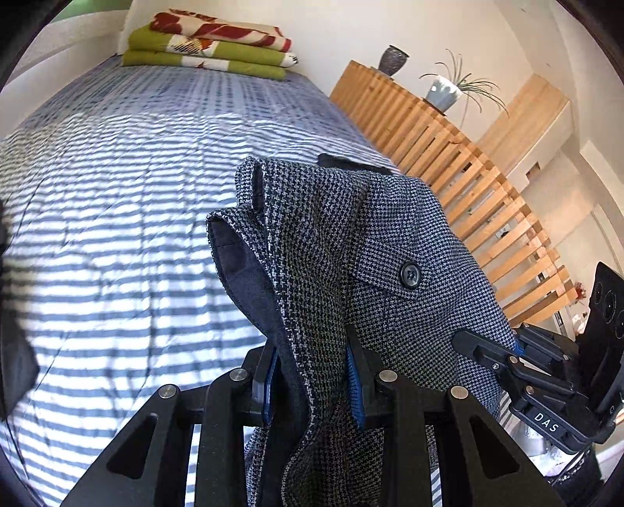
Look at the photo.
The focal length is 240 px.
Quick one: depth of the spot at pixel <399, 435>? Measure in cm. 4.9 cm
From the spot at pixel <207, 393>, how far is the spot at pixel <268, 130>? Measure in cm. 59.1 cm
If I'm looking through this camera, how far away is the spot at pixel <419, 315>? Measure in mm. 153 mm
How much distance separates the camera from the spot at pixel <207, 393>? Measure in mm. 65 mm
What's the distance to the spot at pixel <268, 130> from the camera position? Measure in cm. 51.5 cm
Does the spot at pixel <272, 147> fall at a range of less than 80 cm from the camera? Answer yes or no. yes
